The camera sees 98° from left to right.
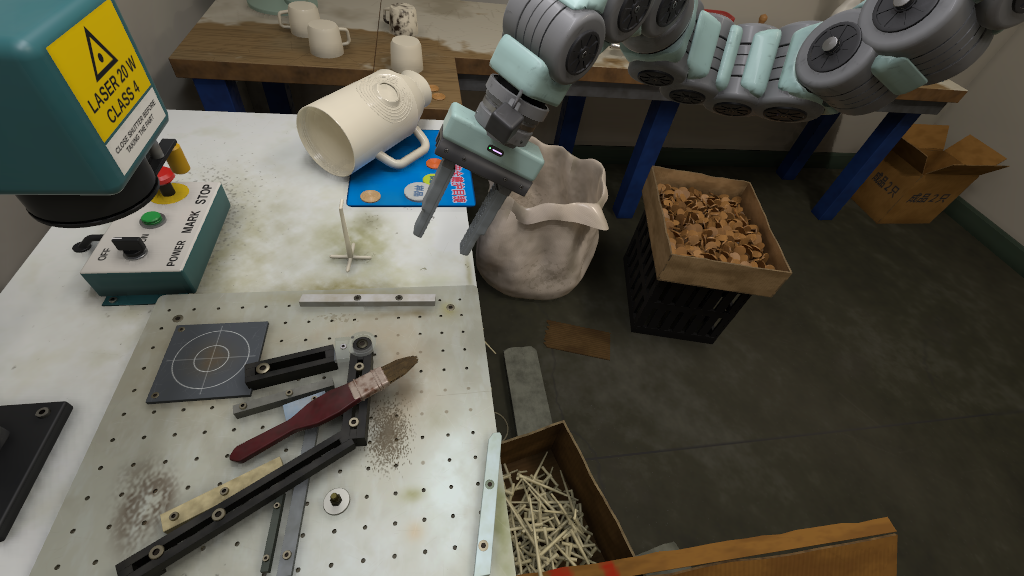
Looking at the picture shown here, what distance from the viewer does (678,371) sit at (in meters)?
1.57

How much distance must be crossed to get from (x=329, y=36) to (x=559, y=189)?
929mm

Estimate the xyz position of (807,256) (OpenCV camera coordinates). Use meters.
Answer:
(1.378, -0.147, 2.087)

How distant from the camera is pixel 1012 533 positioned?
132.8 centimetres

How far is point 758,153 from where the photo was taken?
2.51m

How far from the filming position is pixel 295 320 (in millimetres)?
616

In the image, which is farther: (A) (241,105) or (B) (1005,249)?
(B) (1005,249)

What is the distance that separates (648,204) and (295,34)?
1223 mm

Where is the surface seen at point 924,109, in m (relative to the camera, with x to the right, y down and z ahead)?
(1.644, -0.712, 1.784)

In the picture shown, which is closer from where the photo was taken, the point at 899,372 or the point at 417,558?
the point at 417,558

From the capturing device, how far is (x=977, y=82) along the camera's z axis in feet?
7.71

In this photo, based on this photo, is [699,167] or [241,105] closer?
[241,105]

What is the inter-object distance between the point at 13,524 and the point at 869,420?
203.9cm

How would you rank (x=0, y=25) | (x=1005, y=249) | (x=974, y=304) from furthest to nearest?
1. (x=1005, y=249)
2. (x=974, y=304)
3. (x=0, y=25)

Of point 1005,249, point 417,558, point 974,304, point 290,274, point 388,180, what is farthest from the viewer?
point 1005,249

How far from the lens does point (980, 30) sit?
0.45 meters

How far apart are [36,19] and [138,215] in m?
0.48

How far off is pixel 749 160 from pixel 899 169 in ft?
2.20

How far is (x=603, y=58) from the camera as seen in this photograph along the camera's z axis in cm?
148.4

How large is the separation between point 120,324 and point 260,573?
0.39 meters

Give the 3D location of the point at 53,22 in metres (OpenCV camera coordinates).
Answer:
(-0.273, -0.158, 0.266)

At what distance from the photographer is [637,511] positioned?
4.061 ft

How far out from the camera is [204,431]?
0.51 m
